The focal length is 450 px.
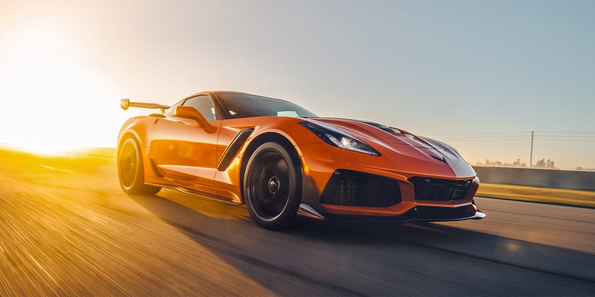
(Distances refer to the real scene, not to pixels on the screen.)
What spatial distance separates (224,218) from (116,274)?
179 cm

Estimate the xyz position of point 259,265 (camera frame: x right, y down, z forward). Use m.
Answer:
(-0.21, 0.64, 2.44)

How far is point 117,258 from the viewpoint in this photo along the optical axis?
2543 millimetres

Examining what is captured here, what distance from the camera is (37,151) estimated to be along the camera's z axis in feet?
79.7

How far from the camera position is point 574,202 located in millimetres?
7195

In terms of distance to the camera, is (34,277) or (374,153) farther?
(374,153)

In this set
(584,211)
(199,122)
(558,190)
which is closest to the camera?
(199,122)

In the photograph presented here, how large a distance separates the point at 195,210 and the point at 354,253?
219 centimetres

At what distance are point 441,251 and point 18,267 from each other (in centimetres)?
248

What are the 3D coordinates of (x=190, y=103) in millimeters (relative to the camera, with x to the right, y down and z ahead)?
(-1241, -520, 5242)

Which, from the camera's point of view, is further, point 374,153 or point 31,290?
point 374,153

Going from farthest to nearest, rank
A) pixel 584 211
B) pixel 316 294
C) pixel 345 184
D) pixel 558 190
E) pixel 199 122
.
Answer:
pixel 558 190 → pixel 584 211 → pixel 199 122 → pixel 345 184 → pixel 316 294

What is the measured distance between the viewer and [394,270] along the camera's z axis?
2436mm

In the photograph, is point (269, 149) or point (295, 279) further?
point (269, 149)

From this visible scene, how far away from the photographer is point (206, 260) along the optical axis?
2525 mm

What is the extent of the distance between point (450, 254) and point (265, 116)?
73.6 inches

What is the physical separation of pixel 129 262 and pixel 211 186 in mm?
1607

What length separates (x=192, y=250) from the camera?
2764 millimetres

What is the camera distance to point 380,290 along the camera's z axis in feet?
6.81

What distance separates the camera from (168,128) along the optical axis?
16.1 feet

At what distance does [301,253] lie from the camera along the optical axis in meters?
2.78

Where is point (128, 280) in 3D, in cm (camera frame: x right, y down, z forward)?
(-81, 63, 214)

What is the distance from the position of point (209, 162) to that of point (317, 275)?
6.91ft
